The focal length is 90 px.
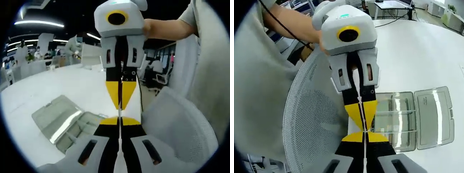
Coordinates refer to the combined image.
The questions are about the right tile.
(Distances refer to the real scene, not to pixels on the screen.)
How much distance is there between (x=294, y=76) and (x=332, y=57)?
0.18 metres

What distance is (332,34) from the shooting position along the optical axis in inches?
3.66

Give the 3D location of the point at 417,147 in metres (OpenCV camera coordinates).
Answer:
(0.165, 0.153, 0.136)

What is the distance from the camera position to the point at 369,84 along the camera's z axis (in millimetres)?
131

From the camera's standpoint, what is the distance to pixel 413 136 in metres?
0.16

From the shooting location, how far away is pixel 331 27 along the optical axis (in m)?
0.08

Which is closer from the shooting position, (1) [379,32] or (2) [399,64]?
(2) [399,64]

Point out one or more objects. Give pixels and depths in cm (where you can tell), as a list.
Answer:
- white table [419, 60]: 28.3 cm
- clear plastic fixture box [394, 120]

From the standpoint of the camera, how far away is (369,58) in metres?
0.13

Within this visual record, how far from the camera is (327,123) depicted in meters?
0.26

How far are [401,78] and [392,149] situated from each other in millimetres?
280

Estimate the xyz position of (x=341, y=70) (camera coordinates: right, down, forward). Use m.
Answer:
(-0.012, -0.026, 0.139)

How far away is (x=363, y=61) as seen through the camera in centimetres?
13.5

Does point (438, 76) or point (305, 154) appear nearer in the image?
point (305, 154)

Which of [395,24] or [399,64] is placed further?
[395,24]

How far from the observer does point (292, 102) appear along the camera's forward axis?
20.3 cm

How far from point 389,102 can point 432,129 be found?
0.16 metres

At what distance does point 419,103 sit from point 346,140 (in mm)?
225
